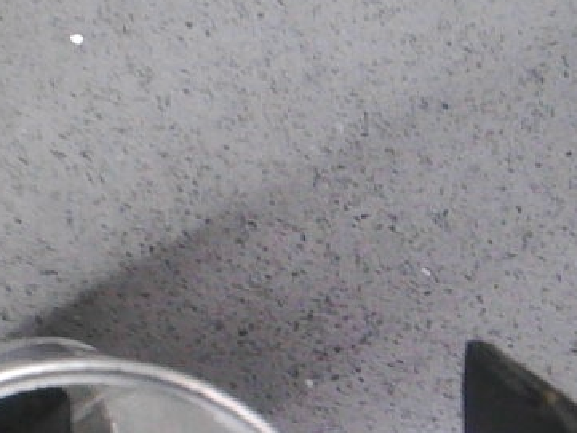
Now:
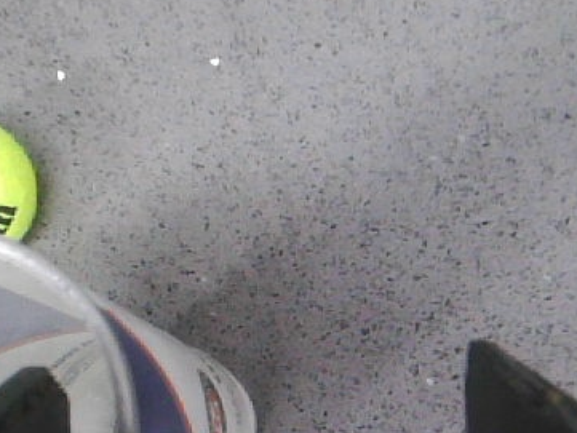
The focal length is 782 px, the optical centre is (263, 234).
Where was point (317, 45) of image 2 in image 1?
[188, 24]
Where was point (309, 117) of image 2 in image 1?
[180, 102]
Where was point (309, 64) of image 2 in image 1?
[180, 45]
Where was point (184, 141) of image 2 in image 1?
[43, 127]
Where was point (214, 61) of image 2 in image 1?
[76, 38]
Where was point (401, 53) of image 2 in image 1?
[278, 36]
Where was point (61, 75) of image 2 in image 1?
out of view
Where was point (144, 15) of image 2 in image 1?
out of view
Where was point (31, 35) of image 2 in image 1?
out of view
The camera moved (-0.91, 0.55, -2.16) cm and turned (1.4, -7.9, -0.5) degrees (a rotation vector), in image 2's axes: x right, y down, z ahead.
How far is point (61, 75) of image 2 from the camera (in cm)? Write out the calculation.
In image 1: out of view, so can't triangulate
Depth by eye ≈ 37.8 cm
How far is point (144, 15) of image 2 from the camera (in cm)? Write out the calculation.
In image 1: out of view, so can't triangulate
Depth by eye ≈ 38.1 cm
